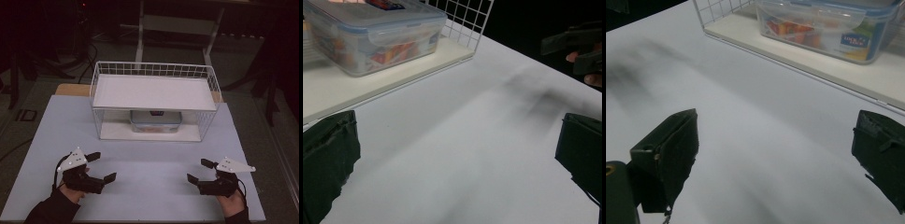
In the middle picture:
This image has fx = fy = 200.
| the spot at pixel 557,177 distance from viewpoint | 240 mm |
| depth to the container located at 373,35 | 234 mm |
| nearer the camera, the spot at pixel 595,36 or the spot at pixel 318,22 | The spot at pixel 318,22 |
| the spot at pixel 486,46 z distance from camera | 535 mm |
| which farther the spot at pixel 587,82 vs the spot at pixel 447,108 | The spot at pixel 587,82 |
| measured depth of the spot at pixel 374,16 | 254 mm |
